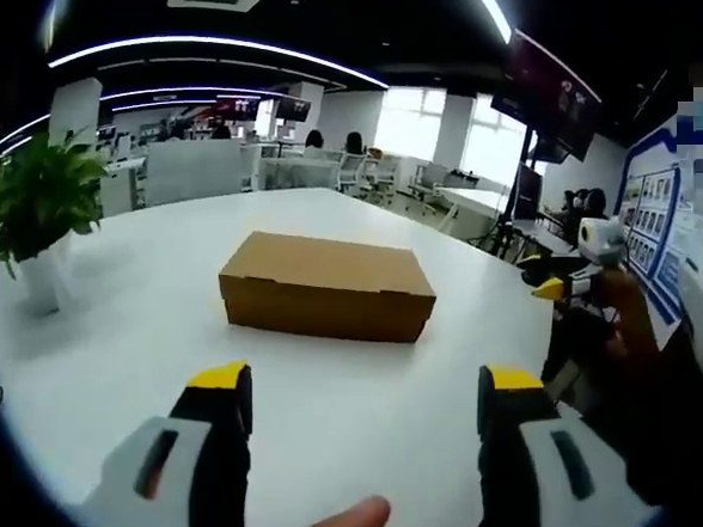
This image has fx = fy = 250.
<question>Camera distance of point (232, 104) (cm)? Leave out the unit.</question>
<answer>261.6</answer>
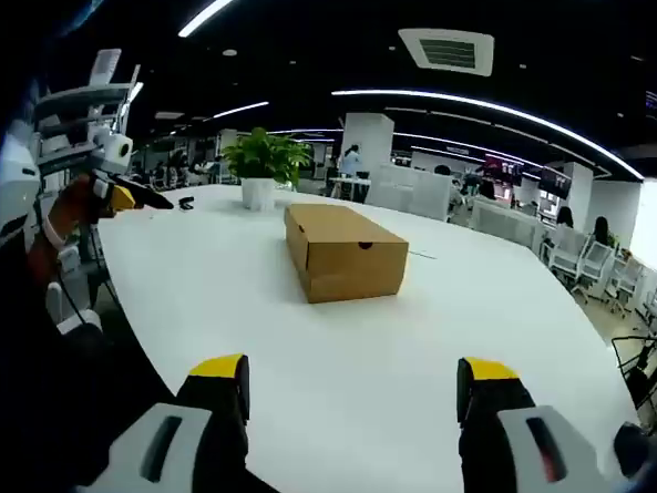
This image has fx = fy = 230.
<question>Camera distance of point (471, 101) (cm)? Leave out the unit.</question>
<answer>290.0</answer>
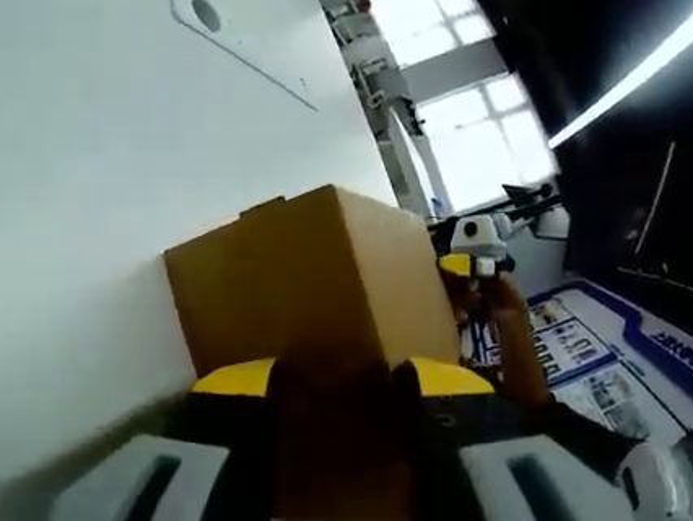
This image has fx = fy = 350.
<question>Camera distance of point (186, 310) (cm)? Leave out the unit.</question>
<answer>15.8</answer>
